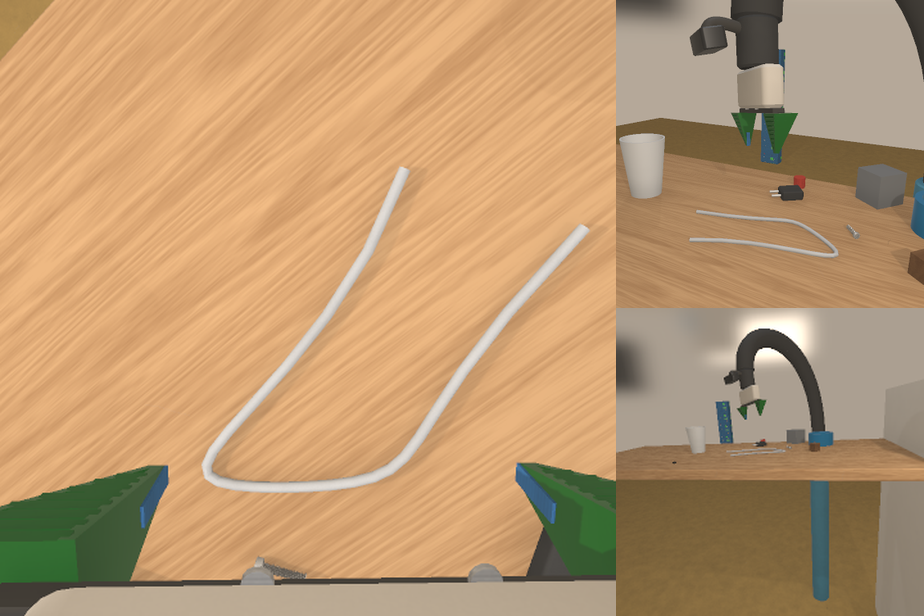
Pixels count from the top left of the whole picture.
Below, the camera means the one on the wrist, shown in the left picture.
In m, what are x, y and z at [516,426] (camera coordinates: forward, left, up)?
(0.242, -0.107, -0.061)

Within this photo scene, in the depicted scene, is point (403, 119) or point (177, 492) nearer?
point (403, 119)

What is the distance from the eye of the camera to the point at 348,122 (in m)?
0.230

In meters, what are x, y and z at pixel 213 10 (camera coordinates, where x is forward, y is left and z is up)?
(0.230, 0.045, 0.143)

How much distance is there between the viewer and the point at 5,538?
0.250 ft

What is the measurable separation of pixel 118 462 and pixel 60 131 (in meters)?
0.183

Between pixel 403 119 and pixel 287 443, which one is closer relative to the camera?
pixel 403 119

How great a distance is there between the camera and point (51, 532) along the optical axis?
0.077 meters

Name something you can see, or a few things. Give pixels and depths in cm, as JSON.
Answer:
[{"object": "bolt", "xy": [280, 570], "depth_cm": 26.7}]

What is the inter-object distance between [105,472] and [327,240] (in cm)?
18.5

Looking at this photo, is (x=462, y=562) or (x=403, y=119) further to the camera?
(x=462, y=562)

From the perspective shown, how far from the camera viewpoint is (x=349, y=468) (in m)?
0.258

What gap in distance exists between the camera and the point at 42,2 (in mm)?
1112

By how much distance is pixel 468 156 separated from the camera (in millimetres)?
225

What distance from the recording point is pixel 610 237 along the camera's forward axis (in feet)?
0.729

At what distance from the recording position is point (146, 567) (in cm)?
28.5

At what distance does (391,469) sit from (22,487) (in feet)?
0.714

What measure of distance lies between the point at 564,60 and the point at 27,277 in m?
0.290
